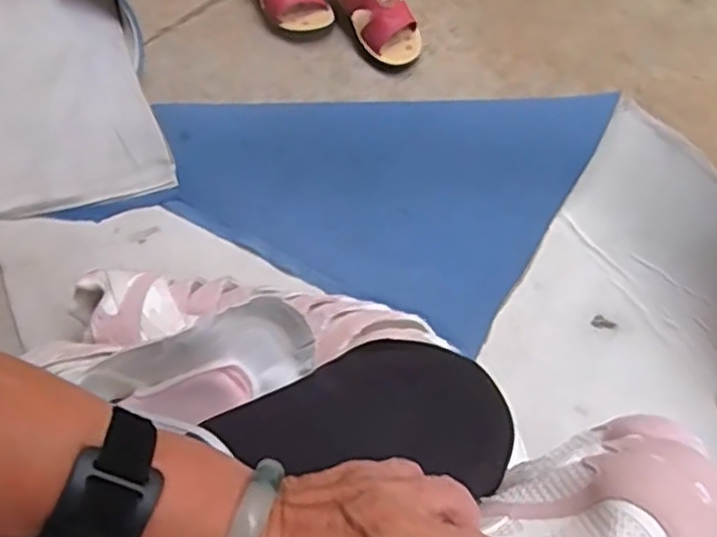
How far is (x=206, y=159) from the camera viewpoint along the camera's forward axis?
87.9 cm

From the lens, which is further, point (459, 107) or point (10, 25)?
point (10, 25)

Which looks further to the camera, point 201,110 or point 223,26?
point 223,26

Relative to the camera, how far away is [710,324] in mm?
821

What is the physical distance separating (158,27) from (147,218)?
31.4 cm

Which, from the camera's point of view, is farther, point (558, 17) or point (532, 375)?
point (558, 17)

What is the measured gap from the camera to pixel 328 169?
2.839 ft

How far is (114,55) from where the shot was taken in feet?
3.00

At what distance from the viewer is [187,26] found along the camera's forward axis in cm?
101.3

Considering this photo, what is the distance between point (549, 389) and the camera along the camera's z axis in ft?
2.62

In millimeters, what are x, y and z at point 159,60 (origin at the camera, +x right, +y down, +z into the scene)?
(-281, -295, 986)

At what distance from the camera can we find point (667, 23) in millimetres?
1030

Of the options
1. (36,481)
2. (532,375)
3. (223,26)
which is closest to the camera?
(36,481)

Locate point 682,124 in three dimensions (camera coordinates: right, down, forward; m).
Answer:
(0.430, -0.193, 0.955)

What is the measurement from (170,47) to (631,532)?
88.1 centimetres

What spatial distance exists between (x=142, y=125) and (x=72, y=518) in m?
0.68

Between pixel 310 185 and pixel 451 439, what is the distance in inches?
19.56

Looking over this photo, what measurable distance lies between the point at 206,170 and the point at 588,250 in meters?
0.48

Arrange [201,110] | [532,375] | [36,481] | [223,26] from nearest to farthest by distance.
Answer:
[36,481] < [532,375] < [201,110] < [223,26]

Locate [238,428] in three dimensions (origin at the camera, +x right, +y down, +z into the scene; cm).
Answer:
(-7.0, 9.3, 41.9)

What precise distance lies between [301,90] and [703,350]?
59.5 cm

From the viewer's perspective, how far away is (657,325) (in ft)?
2.74

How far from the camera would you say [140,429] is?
31.2 centimetres
